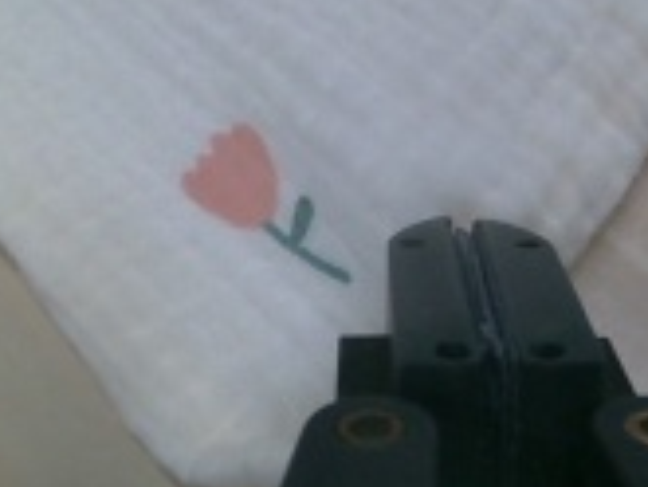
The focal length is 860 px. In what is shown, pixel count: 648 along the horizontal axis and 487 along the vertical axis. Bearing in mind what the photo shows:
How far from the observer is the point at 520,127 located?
0.405 ft

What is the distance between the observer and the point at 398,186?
11.1 cm

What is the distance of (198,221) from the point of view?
0.125 metres

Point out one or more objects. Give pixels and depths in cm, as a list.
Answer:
- cloth [382, 21]: 13.5 cm

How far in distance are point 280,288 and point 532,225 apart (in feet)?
0.116

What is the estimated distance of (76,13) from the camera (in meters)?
0.145

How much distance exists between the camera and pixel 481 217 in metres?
0.100

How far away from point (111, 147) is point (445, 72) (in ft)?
0.172

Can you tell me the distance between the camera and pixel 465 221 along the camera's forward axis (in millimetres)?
101

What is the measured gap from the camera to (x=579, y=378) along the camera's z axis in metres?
0.074

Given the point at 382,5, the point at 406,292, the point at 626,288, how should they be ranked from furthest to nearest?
1. the point at 382,5
2. the point at 626,288
3. the point at 406,292

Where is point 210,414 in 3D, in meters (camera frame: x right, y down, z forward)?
(-0.015, 0.022, 0.113)

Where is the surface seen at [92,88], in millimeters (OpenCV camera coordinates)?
(-36, -25, 138)

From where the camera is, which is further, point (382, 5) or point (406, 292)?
point (382, 5)

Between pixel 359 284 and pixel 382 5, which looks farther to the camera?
pixel 382 5

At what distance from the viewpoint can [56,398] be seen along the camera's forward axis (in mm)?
118

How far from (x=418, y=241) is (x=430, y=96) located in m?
0.038

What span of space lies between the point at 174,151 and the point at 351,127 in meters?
0.027
